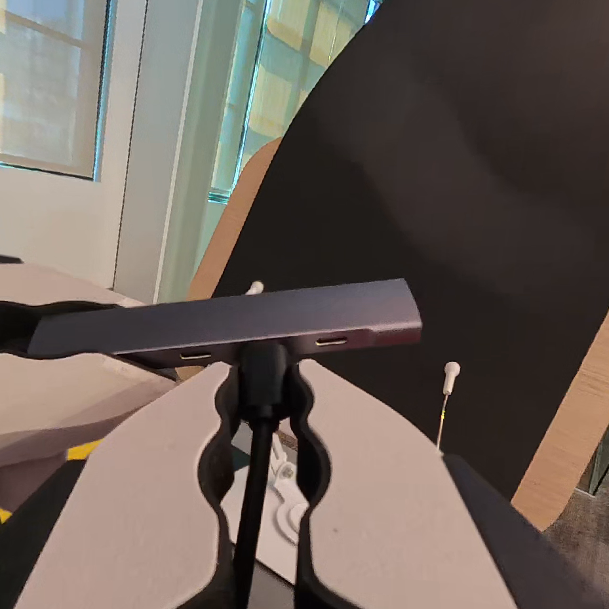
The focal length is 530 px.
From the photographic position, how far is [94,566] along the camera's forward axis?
2.65 inches

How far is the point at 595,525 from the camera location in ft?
7.254

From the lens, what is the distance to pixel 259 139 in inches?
189.34

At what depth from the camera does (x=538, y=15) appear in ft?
1.620

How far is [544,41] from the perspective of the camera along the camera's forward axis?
0.474 meters

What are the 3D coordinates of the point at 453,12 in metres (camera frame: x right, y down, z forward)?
(0.125, -0.241, 0.522)

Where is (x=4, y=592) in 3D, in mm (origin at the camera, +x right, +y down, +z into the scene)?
(-41, 39, 62)

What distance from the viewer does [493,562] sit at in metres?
0.072

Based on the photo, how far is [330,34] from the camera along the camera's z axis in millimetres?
5243

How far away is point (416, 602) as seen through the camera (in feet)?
0.213

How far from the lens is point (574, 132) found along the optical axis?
1.364 ft
